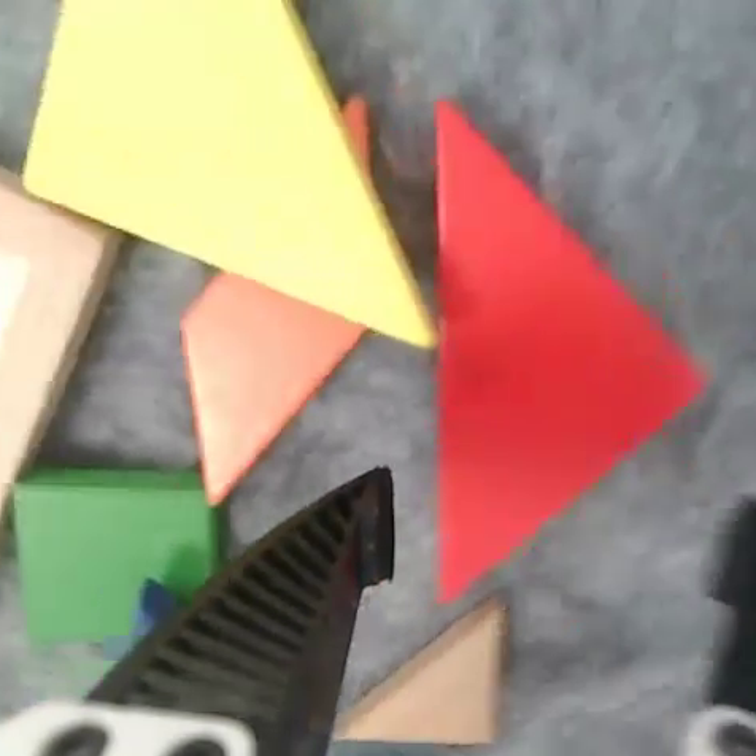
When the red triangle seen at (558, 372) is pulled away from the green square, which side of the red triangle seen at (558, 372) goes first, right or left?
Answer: right
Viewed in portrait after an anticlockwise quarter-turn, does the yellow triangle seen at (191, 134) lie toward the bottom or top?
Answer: bottom
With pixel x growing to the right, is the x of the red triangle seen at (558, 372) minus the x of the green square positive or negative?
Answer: positive
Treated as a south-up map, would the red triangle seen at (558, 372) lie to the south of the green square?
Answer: yes
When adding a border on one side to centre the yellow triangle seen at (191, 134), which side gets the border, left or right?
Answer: left
